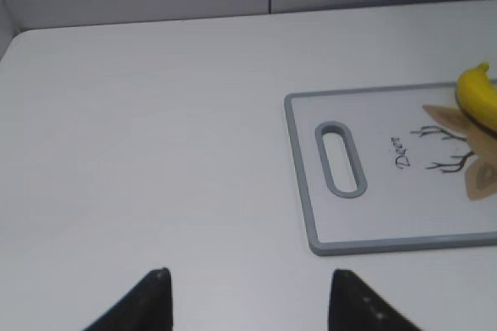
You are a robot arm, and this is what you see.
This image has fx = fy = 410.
Q: If I wanted my jaws lined up with the board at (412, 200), how far would I slide sideways?
A: 6.3 inches to the right.
Q: In the left-right direction, how far is the banana from the fingers?
A: 9.9 inches to the right.
Q: After a 24 inches push forward along its pointing axis, is the end effector still shy of the banana?
A: No.
Q: Forward gap along the gripper's pointing direction between gripper tips and the board?
A: Approximately 10.8 inches.
